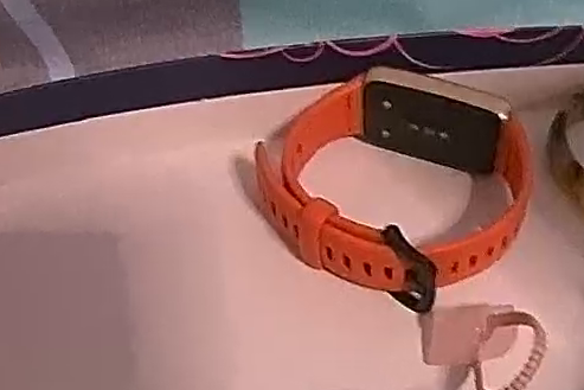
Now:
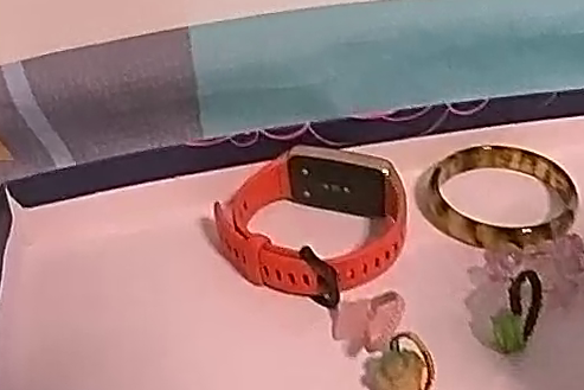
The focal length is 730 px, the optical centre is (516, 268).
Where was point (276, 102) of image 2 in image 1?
[347, 3]
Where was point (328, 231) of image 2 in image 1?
[414, 191]
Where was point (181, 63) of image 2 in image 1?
out of view
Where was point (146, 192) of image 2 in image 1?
[165, 118]
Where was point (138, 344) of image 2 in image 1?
[139, 352]
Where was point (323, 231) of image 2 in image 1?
[408, 191]
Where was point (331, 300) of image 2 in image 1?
[421, 301]
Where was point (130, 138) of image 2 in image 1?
[148, 36]
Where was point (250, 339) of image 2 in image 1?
[303, 355]
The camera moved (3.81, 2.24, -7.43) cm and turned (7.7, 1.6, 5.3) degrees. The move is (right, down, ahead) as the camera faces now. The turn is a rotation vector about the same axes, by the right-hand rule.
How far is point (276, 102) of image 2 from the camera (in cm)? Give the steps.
In image 1: (347, 3)
Lens distortion: too large to triangulate
Depth by eye ≈ 33.7 cm
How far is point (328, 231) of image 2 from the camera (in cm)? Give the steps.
In image 1: (414, 191)
Lens distortion: small
With the camera's turn undone = (414, 191) rotated by (-7.7, -1.6, -5.3) degrees = (391, 300)
Parallax in y = 300 − 231 = 69 px
Pixels from centre = 300 − 268 = 32 px
Depth = (focal length × move down − pixels from centre × move ahead) / parallax = (730 × 2.24 − 32 × (-7.43)) / 69 = (1635.2 − (-237.76)) / 69 = 1872.96 / 69 = 27.1 cm
